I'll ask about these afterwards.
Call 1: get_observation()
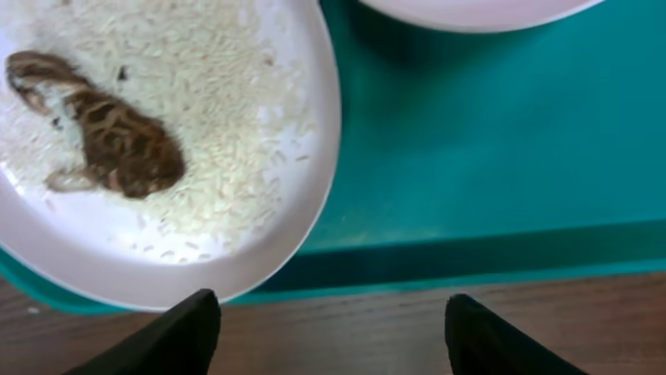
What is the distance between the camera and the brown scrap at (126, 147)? 123 mm.
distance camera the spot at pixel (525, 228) Estimated at 143 mm.
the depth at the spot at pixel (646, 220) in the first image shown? Close to 135 mm.
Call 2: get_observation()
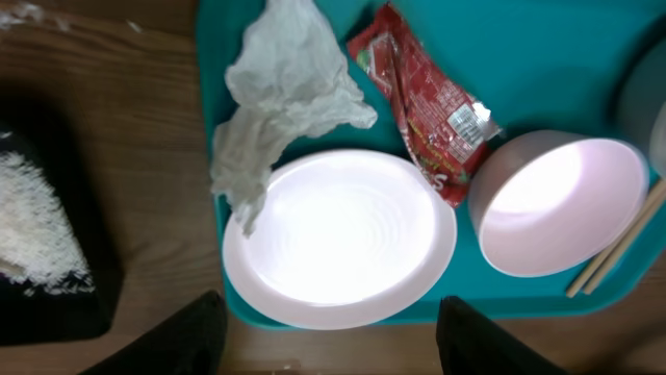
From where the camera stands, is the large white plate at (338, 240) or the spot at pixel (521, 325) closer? Closer: the large white plate at (338, 240)
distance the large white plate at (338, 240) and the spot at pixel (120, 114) roughly 186 mm
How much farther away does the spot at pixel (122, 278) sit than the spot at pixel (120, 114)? 63 mm farther.
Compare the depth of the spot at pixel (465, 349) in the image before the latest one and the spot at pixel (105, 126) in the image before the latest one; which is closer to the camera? The nearer one is the spot at pixel (465, 349) in the image before the latest one.
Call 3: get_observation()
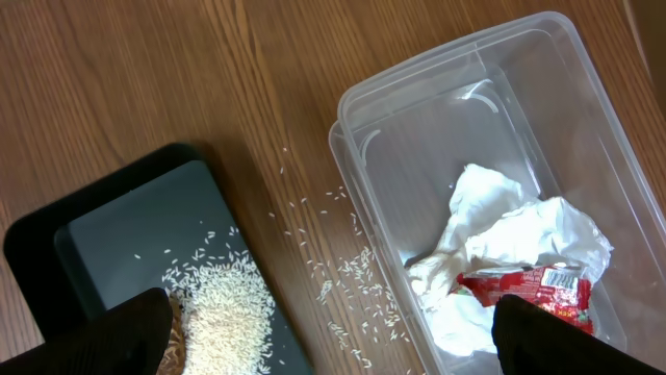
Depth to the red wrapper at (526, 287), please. Roughly 291 mm from the viewpoint.
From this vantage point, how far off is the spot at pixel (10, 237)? About 279 mm from the camera.
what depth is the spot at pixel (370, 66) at Around 346 mm.
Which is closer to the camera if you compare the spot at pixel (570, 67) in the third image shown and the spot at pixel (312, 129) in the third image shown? The closer one is the spot at pixel (570, 67) in the third image shown.
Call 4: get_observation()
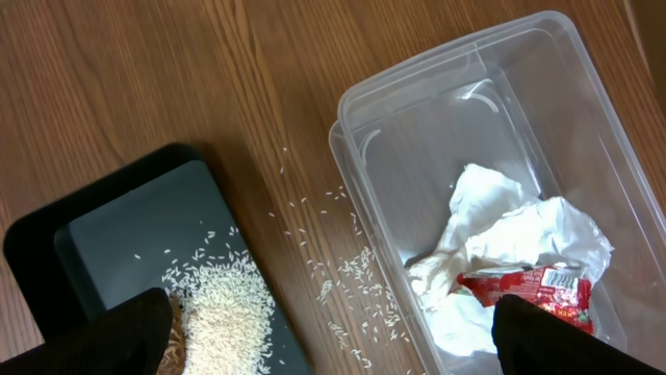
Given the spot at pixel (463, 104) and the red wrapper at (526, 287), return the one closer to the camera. the red wrapper at (526, 287)
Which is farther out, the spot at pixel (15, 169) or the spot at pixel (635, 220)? I'd go with the spot at pixel (15, 169).
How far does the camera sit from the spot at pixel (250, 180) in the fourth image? I'd estimate 332 mm.
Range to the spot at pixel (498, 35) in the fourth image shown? Looks like 240 mm.
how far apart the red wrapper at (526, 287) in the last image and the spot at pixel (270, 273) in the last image They're about 230 mm apart.
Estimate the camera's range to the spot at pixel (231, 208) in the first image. The spot at pixel (231, 208) in the first image sits about 152 mm away.
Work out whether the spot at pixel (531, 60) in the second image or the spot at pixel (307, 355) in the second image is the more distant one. It would be the spot at pixel (307, 355) in the second image.
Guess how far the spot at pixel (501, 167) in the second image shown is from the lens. Around 243 mm.
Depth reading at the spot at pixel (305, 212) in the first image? Roughly 144 mm.
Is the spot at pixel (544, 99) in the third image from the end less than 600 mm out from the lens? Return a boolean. True
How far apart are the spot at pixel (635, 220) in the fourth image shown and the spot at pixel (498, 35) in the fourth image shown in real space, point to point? Around 176 mm, point to point.
